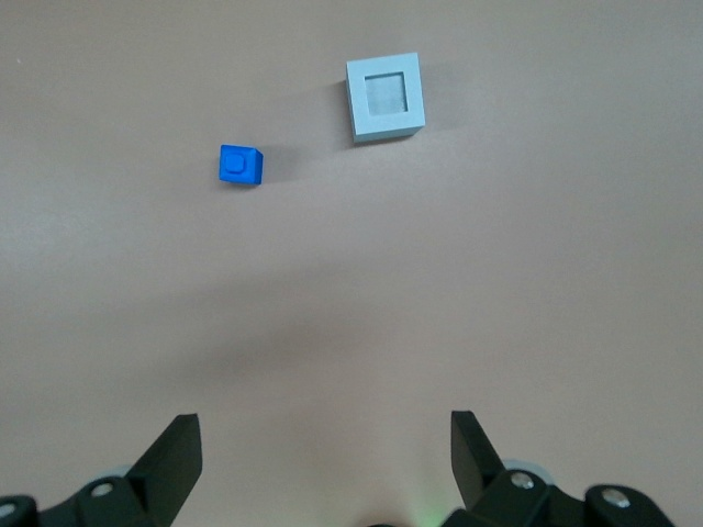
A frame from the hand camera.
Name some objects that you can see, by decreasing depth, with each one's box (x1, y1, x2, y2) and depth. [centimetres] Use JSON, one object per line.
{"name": "small blue cube", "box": [219, 145, 264, 186], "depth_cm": 54.3}
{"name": "light blue square block", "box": [347, 53, 425, 143], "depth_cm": 53.8}

